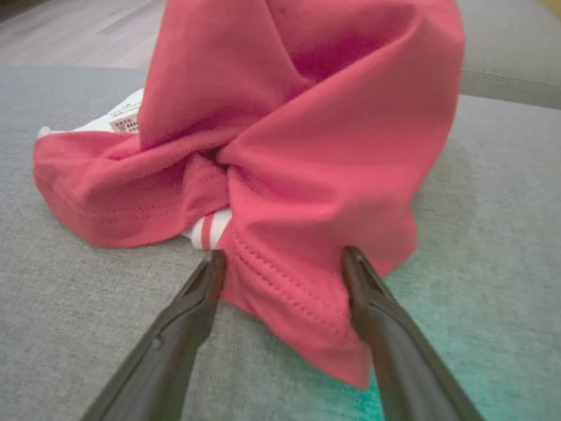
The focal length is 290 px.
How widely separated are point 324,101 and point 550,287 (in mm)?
111

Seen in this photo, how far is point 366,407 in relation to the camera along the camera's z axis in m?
0.080

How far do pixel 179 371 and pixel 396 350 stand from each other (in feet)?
0.173

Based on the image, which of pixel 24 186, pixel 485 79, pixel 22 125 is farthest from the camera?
pixel 485 79

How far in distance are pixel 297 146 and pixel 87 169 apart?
0.086 m

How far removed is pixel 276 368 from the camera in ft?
0.287

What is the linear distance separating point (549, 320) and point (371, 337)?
76 mm

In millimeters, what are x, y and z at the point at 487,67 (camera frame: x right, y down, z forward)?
(251, -174, 357)

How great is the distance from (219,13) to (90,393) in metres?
0.124

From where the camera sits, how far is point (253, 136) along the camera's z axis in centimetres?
10.4

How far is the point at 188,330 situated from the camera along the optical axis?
0.073 m

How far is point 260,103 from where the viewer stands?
10.9 cm

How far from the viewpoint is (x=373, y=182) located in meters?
0.100

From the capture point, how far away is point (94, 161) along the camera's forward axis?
0.120m

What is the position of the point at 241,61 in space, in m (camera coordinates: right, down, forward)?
(-0.013, -0.050, 0.101)

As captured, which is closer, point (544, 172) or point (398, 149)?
point (398, 149)

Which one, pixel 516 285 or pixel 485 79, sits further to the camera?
pixel 485 79

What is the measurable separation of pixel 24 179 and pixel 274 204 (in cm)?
14.3

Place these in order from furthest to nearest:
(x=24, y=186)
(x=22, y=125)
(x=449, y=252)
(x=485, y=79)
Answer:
(x=485, y=79), (x=22, y=125), (x=24, y=186), (x=449, y=252)

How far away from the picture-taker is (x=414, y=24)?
9.2cm

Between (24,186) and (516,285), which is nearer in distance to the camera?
(516,285)

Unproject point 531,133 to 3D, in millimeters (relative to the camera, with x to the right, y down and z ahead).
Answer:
(163, -50, 187)

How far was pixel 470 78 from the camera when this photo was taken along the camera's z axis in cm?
36.3
